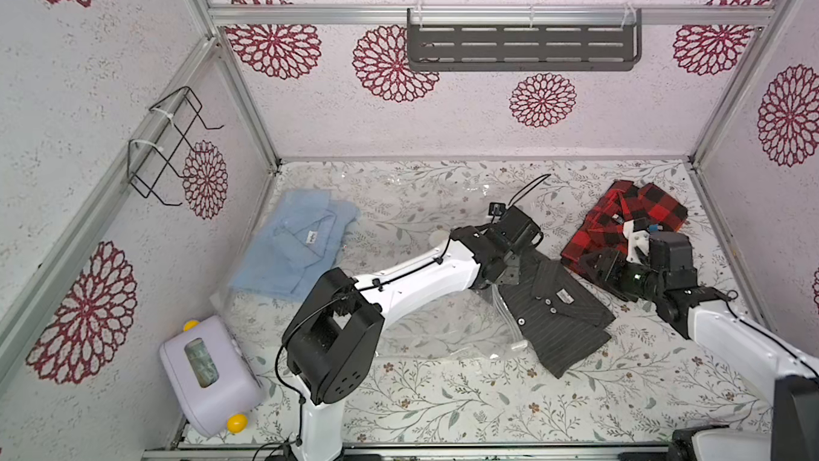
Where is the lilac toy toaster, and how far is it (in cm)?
(213, 384), 76.3 cm
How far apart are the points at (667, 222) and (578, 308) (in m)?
0.325
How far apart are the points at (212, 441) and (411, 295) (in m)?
0.560
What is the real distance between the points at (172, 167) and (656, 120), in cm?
111.1
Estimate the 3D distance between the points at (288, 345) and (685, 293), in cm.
54.9
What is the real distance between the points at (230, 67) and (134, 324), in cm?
57.5
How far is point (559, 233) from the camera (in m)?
1.086
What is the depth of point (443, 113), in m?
1.175
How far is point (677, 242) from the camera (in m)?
0.688
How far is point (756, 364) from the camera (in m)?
0.511
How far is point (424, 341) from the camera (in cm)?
91.4
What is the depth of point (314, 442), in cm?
59.1
